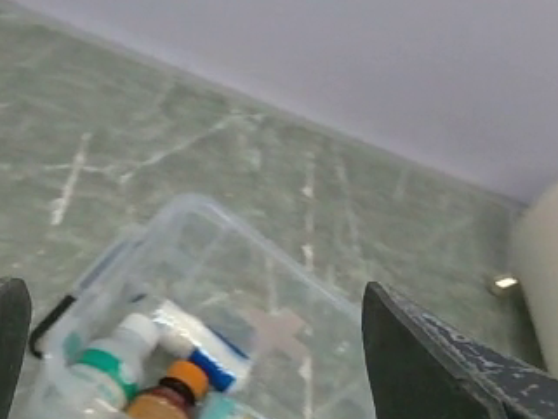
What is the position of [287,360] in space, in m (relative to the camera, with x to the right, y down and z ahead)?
(0.006, 0.110, 0.495)

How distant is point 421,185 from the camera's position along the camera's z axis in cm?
77.1

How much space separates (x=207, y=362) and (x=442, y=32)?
0.397m

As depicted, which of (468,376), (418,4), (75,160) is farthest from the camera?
(418,4)

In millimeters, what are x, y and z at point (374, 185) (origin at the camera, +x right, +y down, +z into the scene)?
(100, -26, 733)

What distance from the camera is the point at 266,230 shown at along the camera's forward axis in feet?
2.047

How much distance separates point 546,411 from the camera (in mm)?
82

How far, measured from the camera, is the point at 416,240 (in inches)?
27.97

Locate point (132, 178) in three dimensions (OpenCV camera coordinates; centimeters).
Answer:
(-12.7, -2.7, 58.3)

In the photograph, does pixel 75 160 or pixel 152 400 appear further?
pixel 75 160

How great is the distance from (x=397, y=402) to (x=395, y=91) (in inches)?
24.99

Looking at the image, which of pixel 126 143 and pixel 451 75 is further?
pixel 451 75

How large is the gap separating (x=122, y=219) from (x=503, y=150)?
45.3 cm

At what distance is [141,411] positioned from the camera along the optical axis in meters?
0.428

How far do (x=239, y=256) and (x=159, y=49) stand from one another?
1.055 feet

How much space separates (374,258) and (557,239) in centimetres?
16.1

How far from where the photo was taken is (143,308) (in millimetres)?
494

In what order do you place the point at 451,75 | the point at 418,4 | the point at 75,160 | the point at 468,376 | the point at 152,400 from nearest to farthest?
the point at 468,376 → the point at 152,400 → the point at 75,160 → the point at 418,4 → the point at 451,75

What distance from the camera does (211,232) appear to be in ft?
1.479

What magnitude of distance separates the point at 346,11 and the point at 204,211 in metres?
0.310

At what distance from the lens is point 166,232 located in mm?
438

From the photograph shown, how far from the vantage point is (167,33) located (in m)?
0.683

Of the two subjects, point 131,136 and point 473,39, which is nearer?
point 131,136
